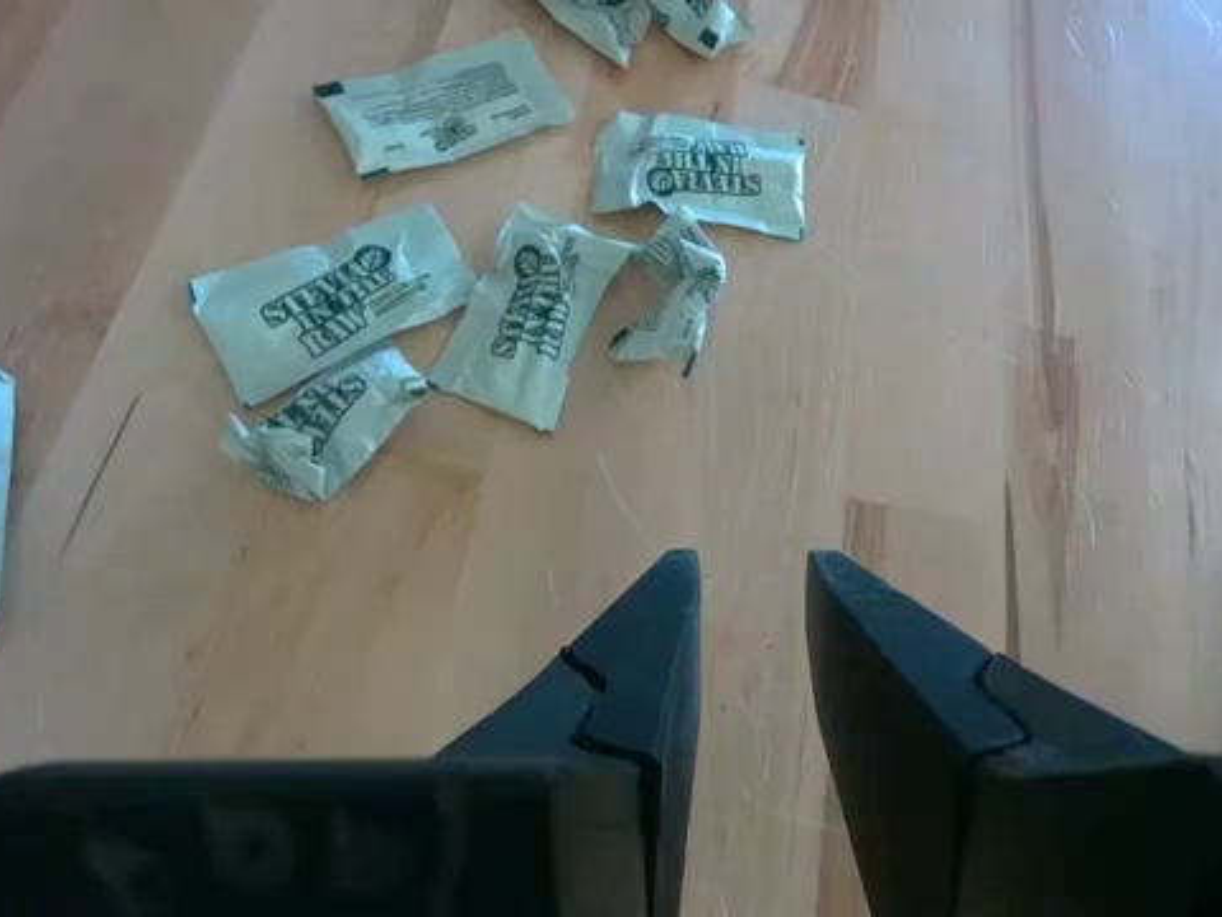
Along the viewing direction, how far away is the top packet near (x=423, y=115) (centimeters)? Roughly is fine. 22 cm.
